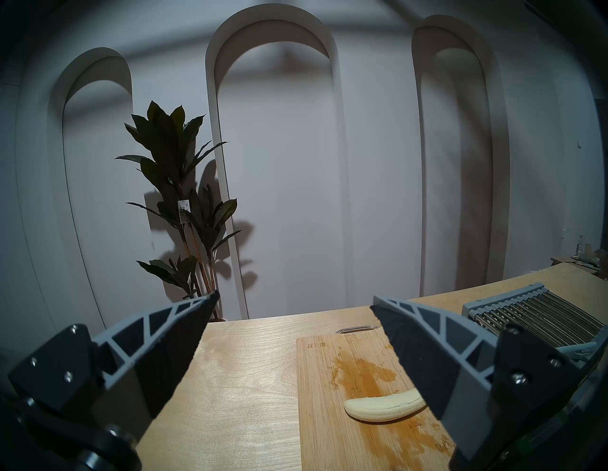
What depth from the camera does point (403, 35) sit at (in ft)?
4.118

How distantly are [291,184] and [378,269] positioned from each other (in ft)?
2.772

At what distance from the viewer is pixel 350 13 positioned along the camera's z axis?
1.210m

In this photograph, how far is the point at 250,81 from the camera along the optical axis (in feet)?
4.724

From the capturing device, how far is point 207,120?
129.1 centimetres

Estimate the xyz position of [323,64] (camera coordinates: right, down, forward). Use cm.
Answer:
(17.5, -114.3, 144.1)

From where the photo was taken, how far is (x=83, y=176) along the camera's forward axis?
1459mm

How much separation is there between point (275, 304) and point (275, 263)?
336mm

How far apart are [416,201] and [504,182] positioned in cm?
84.9

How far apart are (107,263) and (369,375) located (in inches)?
79.72

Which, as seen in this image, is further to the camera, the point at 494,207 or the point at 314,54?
the point at 494,207

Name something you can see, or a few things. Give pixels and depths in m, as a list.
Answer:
- board [330, 427]: 0.265 m
- banana [385, 408]: 0.257 m

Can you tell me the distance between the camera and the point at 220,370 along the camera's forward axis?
40.1 centimetres

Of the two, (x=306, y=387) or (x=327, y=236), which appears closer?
(x=306, y=387)

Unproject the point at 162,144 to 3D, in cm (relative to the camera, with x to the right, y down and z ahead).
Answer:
(-64.1, -42.2, 103.0)

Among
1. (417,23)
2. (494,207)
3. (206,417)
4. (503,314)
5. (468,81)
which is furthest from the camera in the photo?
(494,207)

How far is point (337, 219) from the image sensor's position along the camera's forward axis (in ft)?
5.478

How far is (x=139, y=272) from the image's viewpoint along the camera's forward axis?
1.632m
